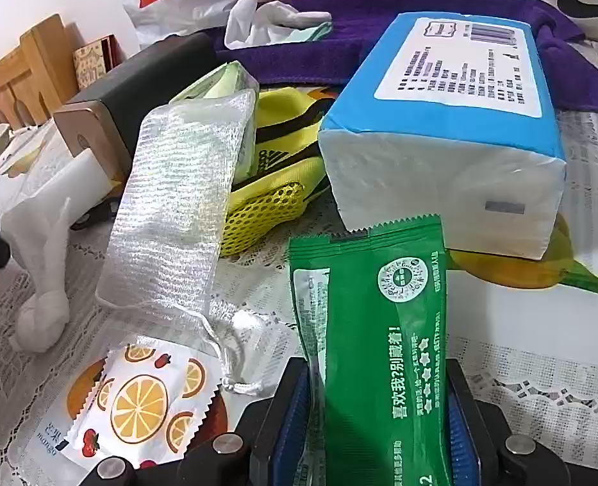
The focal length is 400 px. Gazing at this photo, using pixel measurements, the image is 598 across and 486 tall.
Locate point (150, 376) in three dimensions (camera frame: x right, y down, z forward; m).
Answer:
(-0.061, 0.051, 0.143)

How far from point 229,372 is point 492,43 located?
0.20 metres

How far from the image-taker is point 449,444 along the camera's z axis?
86mm

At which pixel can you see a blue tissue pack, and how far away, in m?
(450,121), 0.123 m

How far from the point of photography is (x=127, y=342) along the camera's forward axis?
6.34 inches

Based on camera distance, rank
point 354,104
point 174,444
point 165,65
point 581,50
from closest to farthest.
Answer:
point 174,444
point 354,104
point 165,65
point 581,50

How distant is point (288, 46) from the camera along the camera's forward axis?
27.6 centimetres

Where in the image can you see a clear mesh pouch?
[177, 211]

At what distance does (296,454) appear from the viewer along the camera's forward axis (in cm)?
8.7

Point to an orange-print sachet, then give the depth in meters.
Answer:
(139, 410), 0.133 meters

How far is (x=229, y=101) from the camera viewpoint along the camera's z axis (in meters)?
0.16

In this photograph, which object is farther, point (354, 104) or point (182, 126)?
point (182, 126)

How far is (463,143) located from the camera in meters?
0.12

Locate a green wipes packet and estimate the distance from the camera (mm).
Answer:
(373, 410), 100 mm

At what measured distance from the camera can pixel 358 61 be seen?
262 mm

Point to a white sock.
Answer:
(42, 274)

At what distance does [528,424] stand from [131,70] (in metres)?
0.31

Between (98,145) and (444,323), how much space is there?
0.831 feet

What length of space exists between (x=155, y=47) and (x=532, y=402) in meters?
0.35

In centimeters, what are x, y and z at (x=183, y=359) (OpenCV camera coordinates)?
(-4.7, 4.5, 14.8)

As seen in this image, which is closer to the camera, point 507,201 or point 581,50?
point 507,201

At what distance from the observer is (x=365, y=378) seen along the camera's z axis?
106 mm
